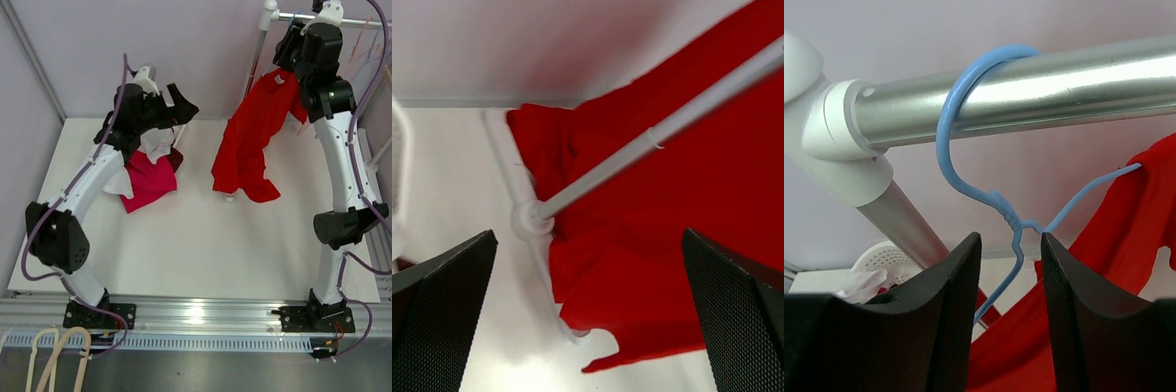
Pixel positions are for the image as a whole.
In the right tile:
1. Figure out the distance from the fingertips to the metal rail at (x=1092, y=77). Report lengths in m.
0.087 metres.
